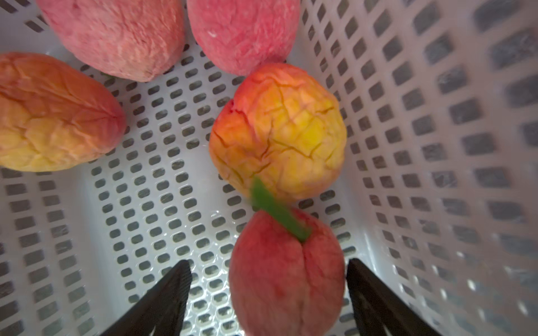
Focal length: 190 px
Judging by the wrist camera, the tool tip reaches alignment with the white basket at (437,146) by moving up.
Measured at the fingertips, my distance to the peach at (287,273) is 0.9 inches.
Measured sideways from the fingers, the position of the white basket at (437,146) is 2.5 inches right.
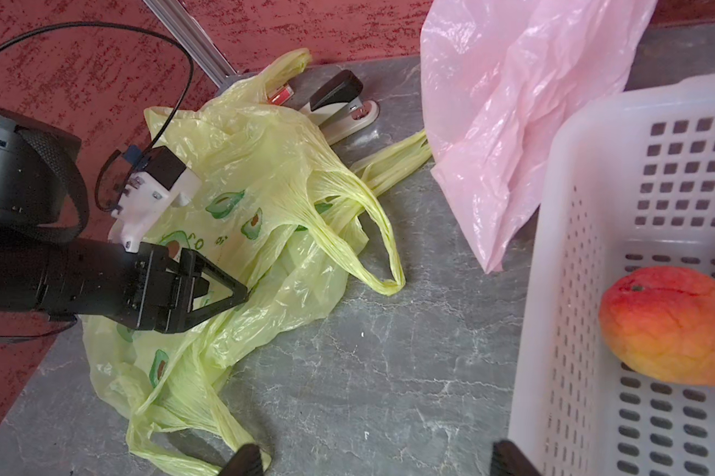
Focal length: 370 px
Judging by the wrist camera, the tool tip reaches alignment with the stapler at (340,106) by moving up.
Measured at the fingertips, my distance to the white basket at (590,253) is 8.4 inches.
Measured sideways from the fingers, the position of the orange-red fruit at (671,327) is 6.0 inches right.
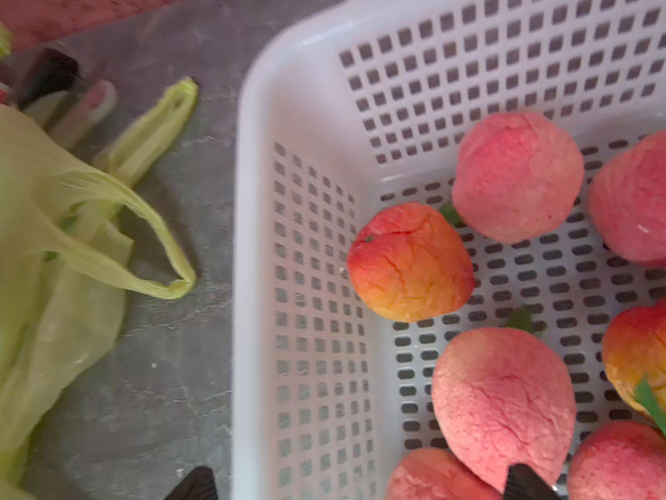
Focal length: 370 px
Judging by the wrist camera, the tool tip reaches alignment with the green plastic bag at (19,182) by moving up.
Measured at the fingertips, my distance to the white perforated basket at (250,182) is 5.3 inches.
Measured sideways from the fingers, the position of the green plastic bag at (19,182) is 10.6 inches left.
